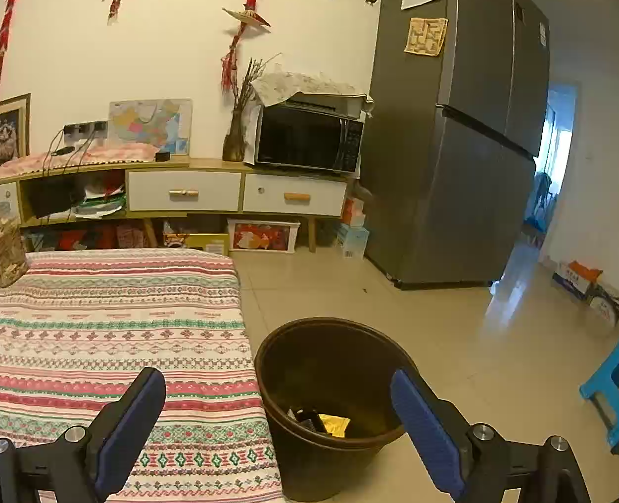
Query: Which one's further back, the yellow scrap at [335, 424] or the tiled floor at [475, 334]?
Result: the tiled floor
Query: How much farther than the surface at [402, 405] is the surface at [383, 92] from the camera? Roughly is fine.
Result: 1.25 metres
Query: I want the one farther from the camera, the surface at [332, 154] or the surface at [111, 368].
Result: the surface at [332, 154]
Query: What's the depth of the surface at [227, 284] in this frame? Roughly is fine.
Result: 0.52 metres
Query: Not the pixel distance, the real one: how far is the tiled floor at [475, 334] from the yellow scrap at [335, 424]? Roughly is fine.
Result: 0.82 metres
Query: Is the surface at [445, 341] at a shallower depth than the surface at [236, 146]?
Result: yep
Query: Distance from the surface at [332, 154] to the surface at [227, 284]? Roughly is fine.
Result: 0.89 metres
